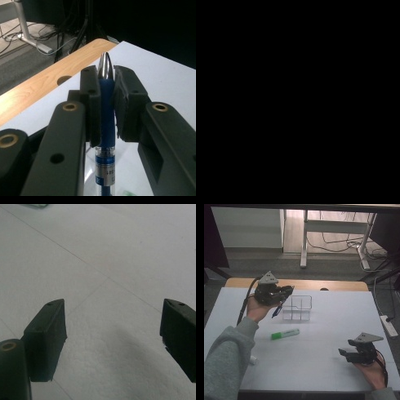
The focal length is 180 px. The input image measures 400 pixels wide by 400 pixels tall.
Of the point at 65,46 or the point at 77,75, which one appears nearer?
the point at 77,75

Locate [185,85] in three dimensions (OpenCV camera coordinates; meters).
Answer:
(0.217, -0.031, 0.443)

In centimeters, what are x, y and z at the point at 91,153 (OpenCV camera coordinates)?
(-1.2, 9.5, 30.5)

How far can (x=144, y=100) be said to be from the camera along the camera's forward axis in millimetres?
81

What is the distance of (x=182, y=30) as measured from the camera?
1.112 metres

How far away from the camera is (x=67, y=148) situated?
0.055 metres

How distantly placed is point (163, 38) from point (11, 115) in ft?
3.737

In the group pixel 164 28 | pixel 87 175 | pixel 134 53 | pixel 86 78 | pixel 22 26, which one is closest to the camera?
pixel 86 78

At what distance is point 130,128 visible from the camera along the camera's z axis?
0.281 feet

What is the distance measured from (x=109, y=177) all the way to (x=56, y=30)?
83.97 inches

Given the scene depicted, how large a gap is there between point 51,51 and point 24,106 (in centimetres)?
139.4

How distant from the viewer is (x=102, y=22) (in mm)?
1474

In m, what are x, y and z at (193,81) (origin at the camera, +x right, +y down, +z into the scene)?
(0.242, -0.043, 0.456)

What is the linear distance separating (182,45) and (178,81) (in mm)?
840

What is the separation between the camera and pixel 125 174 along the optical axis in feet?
0.933

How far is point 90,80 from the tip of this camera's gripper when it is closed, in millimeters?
17

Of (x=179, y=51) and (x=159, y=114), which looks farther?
(x=179, y=51)

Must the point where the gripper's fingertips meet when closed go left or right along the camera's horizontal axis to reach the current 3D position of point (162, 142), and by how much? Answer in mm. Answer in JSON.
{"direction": "right", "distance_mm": 21}

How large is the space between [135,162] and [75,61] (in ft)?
1.129

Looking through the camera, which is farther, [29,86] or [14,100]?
[29,86]

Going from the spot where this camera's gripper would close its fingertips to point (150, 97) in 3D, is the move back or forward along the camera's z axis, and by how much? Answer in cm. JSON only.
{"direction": "forward", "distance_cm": 30.0}

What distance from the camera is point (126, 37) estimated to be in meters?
1.401

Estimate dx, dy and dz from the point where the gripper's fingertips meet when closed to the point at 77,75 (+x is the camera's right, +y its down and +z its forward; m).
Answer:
(-0.056, -0.053, 0.347)

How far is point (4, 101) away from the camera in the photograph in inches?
16.12

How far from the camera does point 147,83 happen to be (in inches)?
17.39

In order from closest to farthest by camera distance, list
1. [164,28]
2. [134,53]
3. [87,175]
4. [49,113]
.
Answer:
[87,175]
[49,113]
[134,53]
[164,28]

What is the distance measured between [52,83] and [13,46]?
61.31 inches
